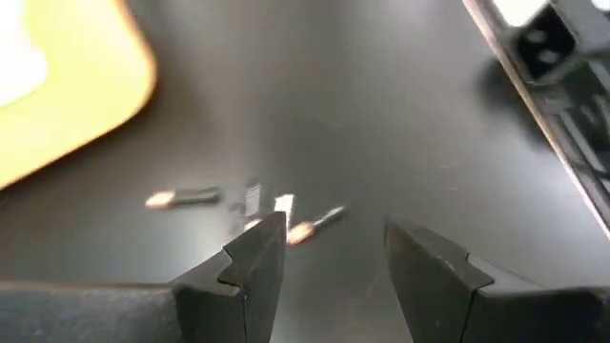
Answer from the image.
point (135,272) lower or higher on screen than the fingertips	lower
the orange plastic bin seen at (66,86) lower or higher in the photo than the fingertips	higher
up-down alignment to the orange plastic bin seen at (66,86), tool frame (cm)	up 4.4
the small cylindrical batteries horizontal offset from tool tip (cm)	left 4.6
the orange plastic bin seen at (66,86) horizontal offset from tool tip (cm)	left 14.2
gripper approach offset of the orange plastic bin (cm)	7.6
